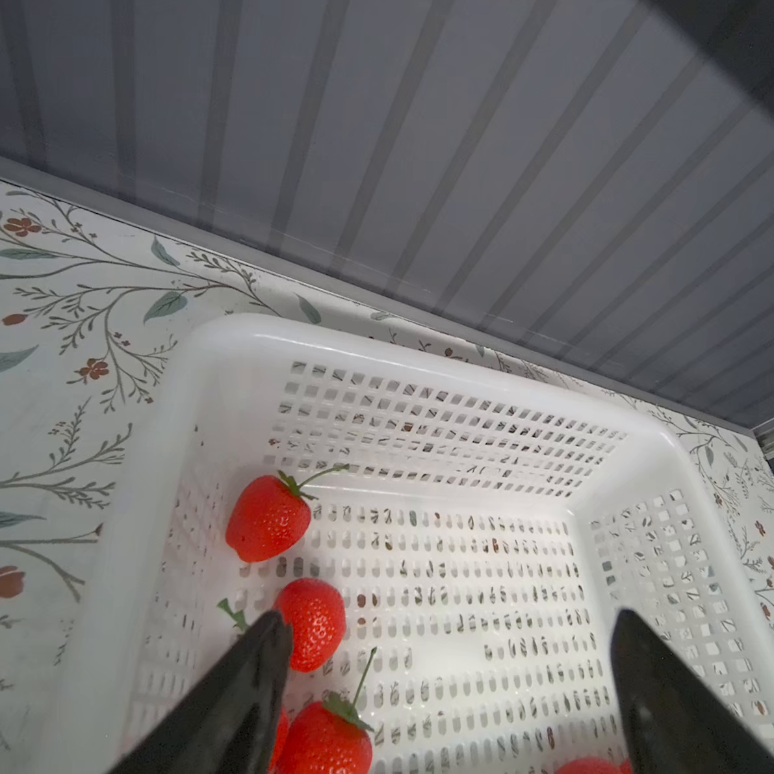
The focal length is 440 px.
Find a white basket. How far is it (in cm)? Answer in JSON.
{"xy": [518, 509], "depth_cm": 35.8}
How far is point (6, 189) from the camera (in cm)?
28.8
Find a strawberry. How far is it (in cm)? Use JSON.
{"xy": [271, 515], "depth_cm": 23.4}
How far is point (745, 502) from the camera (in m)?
0.546
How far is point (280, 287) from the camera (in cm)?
35.9
